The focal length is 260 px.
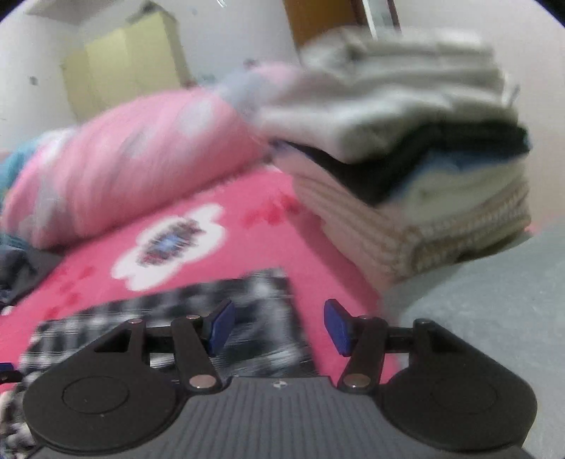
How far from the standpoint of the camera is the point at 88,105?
1546 millimetres

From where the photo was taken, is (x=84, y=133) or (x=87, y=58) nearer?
(x=84, y=133)

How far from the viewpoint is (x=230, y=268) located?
14.14 inches

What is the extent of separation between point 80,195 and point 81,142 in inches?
5.96

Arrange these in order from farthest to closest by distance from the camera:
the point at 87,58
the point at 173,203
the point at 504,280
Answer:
the point at 87,58 → the point at 173,203 → the point at 504,280

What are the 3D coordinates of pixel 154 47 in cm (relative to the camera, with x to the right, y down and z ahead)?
(-96.6, -151.0, 146.5)

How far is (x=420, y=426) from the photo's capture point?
0.04m

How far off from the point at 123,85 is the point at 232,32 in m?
1.02

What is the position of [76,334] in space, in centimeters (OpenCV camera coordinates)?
(-28.5, 13.0, 27.4)

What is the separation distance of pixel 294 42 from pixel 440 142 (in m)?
2.13

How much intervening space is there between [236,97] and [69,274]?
593 mm

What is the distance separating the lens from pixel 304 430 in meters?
0.04

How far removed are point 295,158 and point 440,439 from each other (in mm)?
305

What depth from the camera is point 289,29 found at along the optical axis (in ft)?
5.60

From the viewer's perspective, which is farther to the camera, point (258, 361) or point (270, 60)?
point (270, 60)

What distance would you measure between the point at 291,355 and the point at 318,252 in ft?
0.61

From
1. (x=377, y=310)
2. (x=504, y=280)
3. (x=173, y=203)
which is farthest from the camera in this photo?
(x=173, y=203)

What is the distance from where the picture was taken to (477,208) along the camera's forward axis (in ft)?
0.55

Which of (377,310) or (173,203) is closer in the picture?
(377,310)

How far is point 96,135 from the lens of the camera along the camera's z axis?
535mm

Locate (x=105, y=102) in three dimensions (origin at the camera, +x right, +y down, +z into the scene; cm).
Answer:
(-140.6, -113.5, 157.4)

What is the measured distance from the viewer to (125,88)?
61.75 inches

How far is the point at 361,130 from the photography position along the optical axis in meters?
0.12
